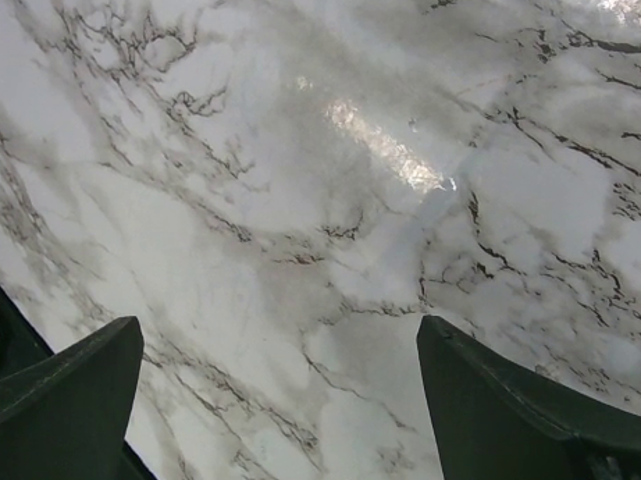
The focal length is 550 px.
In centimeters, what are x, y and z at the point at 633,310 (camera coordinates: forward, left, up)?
(16.1, -9.1, -2.1)

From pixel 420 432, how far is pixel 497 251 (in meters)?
0.078

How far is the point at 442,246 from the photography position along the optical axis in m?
0.187

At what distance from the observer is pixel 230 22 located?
0.213 meters

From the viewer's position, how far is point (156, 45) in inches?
9.26

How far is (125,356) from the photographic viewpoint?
0.434ft

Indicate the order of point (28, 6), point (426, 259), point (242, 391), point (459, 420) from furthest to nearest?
point (28, 6) → point (242, 391) → point (426, 259) → point (459, 420)

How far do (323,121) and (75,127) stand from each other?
14.9 cm

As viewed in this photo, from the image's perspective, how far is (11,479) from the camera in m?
0.079

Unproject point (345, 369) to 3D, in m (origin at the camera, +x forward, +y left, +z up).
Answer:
(0.220, -0.010, -0.052)

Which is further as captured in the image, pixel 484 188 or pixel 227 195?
pixel 227 195

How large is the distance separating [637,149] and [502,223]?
0.042 meters

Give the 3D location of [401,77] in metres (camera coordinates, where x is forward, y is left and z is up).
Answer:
(0.182, -0.026, 0.053)

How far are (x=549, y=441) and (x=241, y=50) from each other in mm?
184

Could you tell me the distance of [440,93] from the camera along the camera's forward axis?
176mm

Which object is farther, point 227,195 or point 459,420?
point 227,195

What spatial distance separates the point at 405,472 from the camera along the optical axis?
21.6 centimetres

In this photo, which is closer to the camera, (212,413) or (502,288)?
(502,288)

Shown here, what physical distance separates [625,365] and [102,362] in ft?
0.484

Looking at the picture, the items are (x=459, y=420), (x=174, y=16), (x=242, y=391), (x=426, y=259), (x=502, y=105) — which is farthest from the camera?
(x=242, y=391)

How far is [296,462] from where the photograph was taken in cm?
24.6

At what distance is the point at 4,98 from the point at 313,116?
0.683ft

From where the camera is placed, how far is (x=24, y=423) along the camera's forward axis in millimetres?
83
